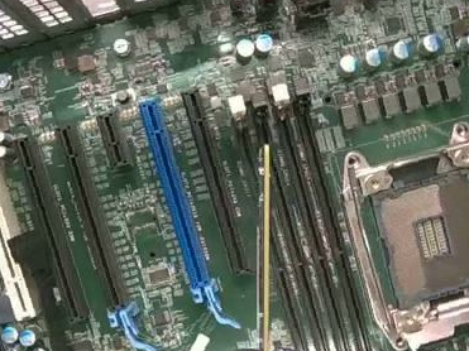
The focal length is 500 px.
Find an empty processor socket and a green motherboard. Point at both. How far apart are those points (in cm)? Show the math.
Empty processor socket: at (431, 240), depth ≈ 24.6 cm
Green motherboard: at (147, 283), depth ≈ 24.4 cm
Gap in the image plane ≈ 14.2 cm
Depth gap = 24.6 - 24.4 = 0.2 cm
Straight-line distance = √(gap in the image plane² + depth gap²) = √(14.2² + 0.2²) = 14.2 cm
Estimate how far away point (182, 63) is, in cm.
23.7
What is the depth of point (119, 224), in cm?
24.1
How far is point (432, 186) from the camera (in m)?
0.24
